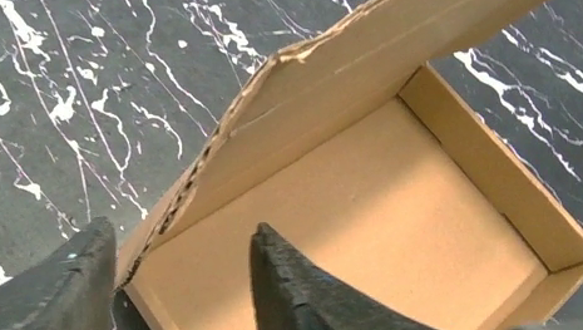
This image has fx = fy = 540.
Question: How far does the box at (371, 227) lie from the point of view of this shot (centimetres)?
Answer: 29.2 cm

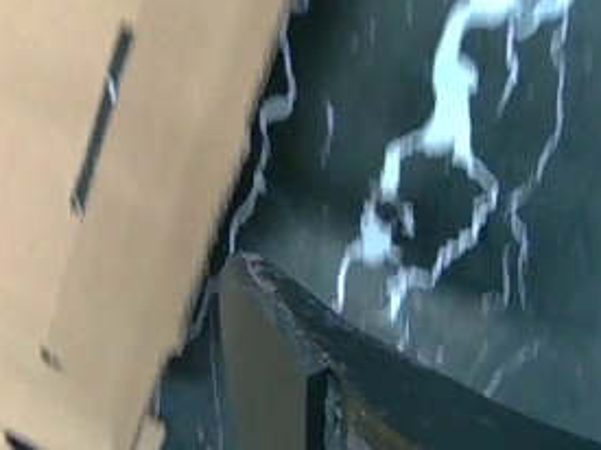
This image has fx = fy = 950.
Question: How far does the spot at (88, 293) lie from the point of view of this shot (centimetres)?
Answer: 24.2 cm

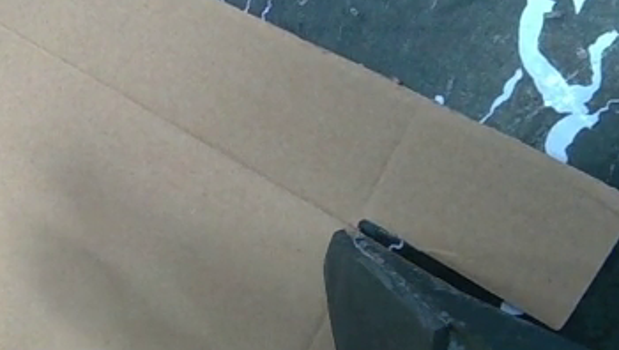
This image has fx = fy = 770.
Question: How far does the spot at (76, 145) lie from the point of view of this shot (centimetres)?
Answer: 18.0 cm

